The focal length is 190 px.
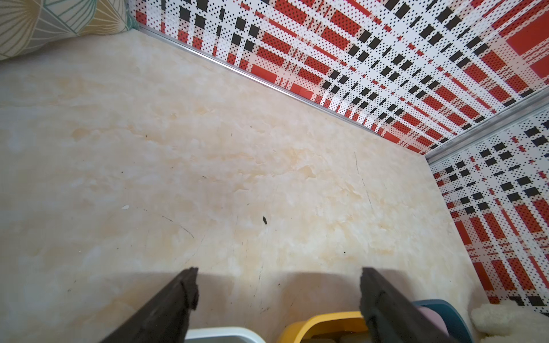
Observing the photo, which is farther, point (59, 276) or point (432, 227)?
point (432, 227)

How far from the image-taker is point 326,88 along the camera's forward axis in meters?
0.539

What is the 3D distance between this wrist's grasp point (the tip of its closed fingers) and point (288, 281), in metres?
0.207

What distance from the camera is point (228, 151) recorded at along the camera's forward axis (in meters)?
0.330

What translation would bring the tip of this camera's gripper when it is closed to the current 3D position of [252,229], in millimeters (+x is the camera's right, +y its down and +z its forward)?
(-37, 33, 192)

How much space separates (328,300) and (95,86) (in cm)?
45.0

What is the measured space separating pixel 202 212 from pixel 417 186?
0.591 meters

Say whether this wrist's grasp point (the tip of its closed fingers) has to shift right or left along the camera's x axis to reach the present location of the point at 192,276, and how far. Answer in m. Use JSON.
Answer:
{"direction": "left", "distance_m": 0.042}

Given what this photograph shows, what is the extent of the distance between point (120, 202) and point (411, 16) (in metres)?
0.589

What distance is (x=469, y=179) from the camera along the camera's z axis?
2.032 ft

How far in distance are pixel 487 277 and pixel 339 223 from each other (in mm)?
533

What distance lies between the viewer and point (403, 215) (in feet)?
1.541

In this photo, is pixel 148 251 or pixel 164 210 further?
pixel 164 210

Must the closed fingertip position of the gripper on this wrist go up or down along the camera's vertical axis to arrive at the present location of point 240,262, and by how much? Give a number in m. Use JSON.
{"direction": "down", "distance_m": 0.067}

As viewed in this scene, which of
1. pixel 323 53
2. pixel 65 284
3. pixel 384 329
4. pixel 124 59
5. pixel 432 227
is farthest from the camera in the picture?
pixel 432 227

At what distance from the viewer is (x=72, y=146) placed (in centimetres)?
23.4

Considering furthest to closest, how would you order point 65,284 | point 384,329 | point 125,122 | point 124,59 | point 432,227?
point 432,227 → point 124,59 → point 125,122 → point 65,284 → point 384,329

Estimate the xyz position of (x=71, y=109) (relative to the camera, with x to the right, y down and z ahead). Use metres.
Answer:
(-0.269, -0.073, 0.251)

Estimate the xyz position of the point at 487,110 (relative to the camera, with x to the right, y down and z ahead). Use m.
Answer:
(0.616, -0.161, 0.563)

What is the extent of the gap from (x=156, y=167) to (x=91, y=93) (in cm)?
13.7

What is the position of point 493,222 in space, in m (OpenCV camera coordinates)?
(0.618, 0.141, 0.550)

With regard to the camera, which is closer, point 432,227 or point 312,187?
point 312,187

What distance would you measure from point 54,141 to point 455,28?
708 mm

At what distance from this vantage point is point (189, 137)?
31.0 cm

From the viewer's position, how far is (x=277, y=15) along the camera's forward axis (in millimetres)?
397

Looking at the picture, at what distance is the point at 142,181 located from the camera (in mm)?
251

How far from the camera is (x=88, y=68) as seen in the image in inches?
11.24
